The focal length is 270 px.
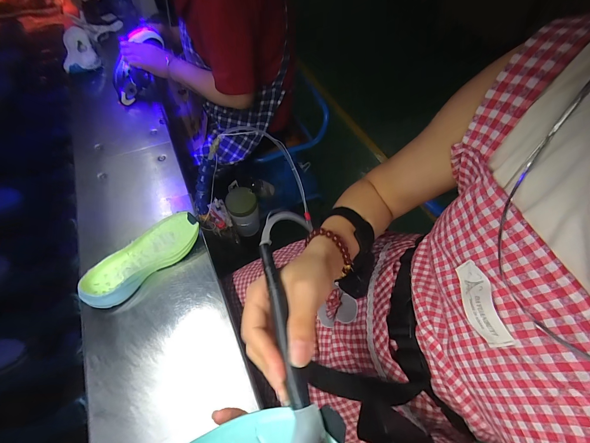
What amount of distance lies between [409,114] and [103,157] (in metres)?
1.539

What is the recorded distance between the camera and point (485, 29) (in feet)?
4.344

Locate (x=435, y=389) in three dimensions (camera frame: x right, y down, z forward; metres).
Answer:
(0.158, 0.189, 0.303)

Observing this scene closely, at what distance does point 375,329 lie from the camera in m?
0.344

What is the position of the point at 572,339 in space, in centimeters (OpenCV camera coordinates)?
(16.6, 7.0, 16.1)

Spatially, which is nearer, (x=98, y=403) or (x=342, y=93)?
(x=98, y=403)

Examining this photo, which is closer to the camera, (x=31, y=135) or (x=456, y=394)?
(x=456, y=394)

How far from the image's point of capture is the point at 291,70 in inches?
31.14

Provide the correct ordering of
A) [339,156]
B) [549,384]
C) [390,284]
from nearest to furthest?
1. [549,384]
2. [390,284]
3. [339,156]

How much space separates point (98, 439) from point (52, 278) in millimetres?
420

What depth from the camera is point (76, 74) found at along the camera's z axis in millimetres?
905

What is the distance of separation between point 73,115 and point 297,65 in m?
0.777

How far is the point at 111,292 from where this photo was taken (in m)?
0.464

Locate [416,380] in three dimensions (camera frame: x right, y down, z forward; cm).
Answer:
(13.9, 18.2, 30.8)

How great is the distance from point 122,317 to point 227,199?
0.321 meters

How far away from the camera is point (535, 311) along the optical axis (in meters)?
0.180

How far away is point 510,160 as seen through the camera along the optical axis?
0.631ft

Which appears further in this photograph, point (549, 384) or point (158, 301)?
point (158, 301)

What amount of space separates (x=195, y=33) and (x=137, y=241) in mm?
794

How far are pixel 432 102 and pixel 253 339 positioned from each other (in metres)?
1.768

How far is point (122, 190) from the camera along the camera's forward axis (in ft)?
2.129

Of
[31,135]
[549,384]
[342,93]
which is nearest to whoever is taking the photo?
[549,384]

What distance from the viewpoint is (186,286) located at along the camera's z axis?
20.17 inches
